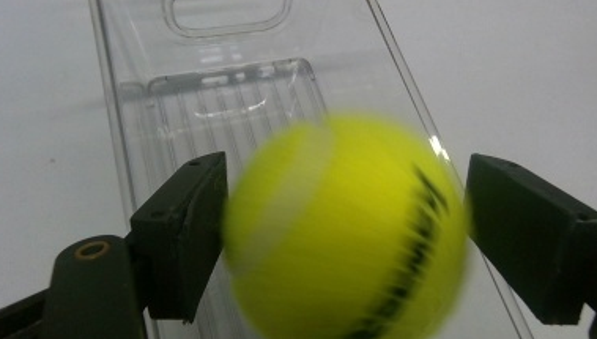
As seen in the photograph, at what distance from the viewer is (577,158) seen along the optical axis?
221mm

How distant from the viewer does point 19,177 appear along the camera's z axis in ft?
0.554

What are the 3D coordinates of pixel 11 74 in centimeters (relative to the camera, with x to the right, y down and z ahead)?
(-15.1, -5.0, 18.5)

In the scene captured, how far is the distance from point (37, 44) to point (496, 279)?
28.5cm

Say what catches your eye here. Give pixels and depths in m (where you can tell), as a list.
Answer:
- yellow tennis ball (348,242)
- tray (222,82): 0.202 m

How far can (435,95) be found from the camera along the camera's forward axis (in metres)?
0.222

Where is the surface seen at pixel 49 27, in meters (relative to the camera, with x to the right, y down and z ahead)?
(-0.140, -0.080, 0.197)

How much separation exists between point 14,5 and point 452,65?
0.886 ft

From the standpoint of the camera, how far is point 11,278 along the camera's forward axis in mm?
154

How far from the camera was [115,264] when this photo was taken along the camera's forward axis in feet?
0.208

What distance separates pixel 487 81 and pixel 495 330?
160 millimetres

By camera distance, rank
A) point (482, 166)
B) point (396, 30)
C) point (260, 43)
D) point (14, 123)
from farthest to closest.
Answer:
point (396, 30)
point (260, 43)
point (14, 123)
point (482, 166)

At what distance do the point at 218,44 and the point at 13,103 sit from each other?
0.110 metres

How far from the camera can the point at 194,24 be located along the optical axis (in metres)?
0.212

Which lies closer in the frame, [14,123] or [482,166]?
[482,166]

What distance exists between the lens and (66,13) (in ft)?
0.663

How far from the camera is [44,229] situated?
0.534ft
